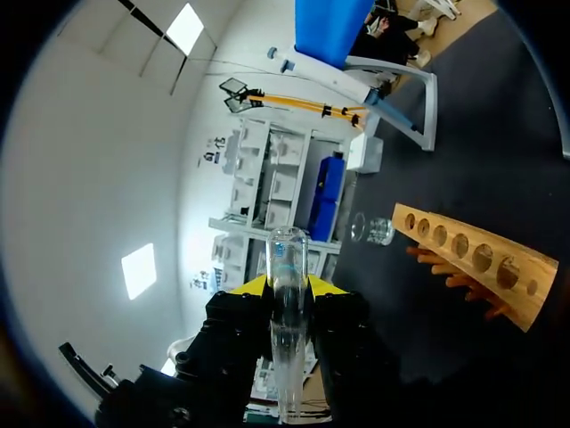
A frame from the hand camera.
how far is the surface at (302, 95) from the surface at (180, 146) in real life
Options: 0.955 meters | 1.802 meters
1.802 meters
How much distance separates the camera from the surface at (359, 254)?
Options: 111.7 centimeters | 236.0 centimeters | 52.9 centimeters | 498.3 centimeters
52.9 centimeters
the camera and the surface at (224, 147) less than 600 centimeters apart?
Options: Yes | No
Yes
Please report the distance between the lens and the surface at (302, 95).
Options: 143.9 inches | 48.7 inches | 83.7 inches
83.7 inches
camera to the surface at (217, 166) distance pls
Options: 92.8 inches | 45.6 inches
92.8 inches
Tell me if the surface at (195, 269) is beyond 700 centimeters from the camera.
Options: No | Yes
No
